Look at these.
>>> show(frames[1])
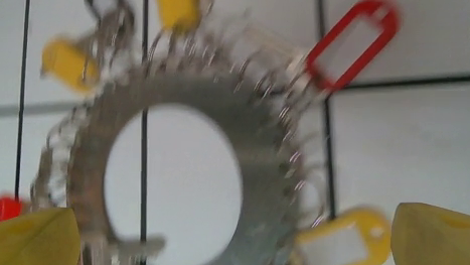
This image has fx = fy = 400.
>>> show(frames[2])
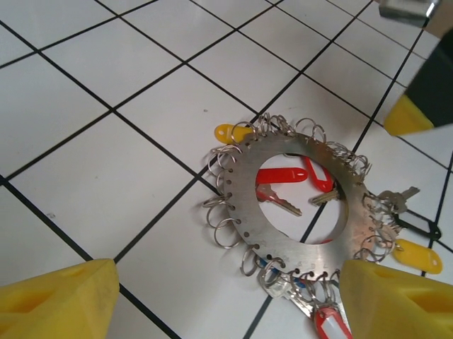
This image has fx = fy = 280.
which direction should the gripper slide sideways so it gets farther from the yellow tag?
left

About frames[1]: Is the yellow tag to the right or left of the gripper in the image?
left

